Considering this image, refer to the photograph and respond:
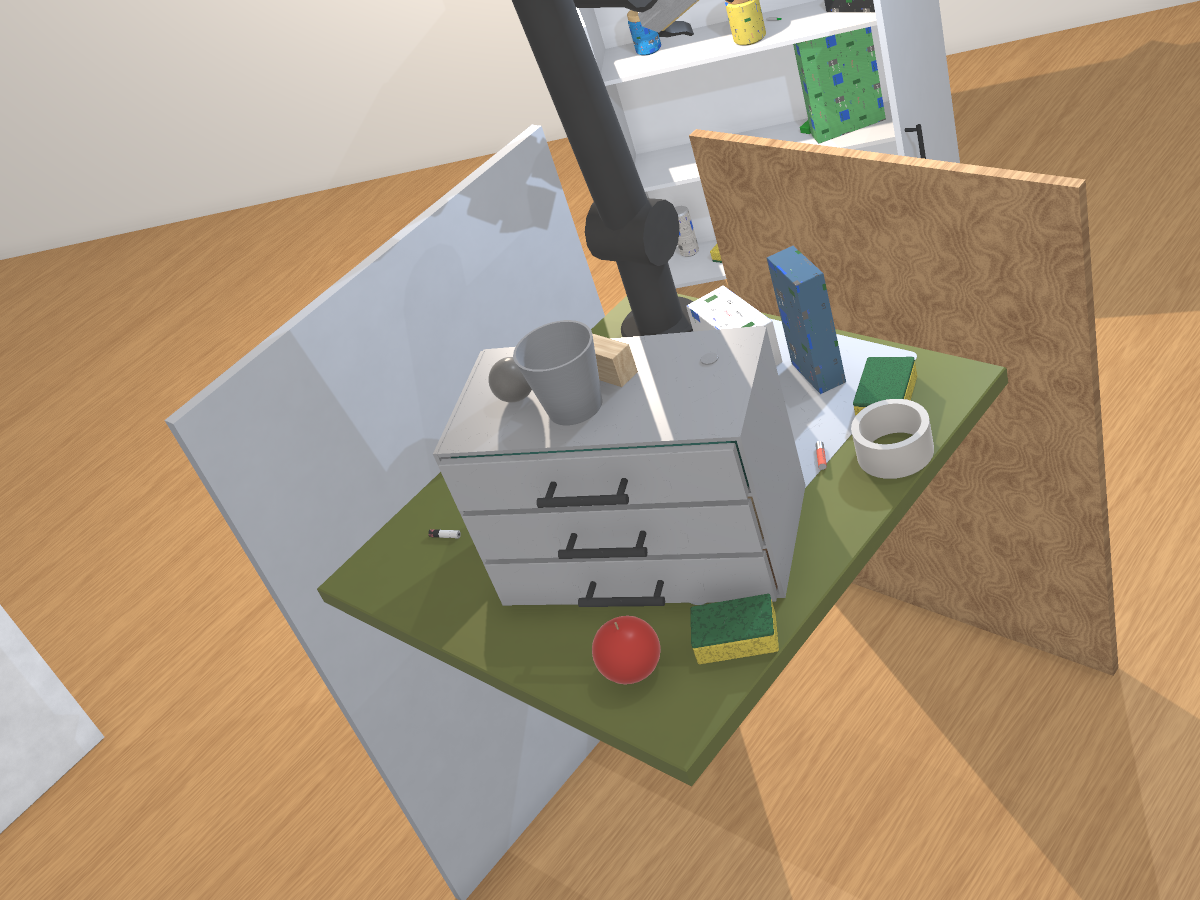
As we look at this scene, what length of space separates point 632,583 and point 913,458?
37.6 centimetres

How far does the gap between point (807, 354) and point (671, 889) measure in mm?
1007

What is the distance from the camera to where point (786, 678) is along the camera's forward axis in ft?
8.607

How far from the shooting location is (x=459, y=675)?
2.290 meters

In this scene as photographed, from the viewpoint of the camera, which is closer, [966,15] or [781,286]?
[781,286]

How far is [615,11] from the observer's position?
343.0cm

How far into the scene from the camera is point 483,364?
170.1 cm

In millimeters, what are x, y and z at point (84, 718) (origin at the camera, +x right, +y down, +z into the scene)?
(-1086, 566, 2960)

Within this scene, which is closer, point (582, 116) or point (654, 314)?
point (582, 116)

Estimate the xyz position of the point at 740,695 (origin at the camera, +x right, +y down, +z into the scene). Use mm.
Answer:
(153, 267, 1528)

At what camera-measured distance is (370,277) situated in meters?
1.946

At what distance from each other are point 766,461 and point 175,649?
6.620 feet

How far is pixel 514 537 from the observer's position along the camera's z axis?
64.44 inches

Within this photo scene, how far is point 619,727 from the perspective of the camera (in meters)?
1.541

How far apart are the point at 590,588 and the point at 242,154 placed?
3.481m

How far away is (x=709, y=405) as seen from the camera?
151.9 cm

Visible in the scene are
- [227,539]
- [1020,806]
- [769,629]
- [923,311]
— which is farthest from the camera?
[227,539]

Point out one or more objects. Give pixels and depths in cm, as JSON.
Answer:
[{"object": "box", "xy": [807, 319], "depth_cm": 180.2}]
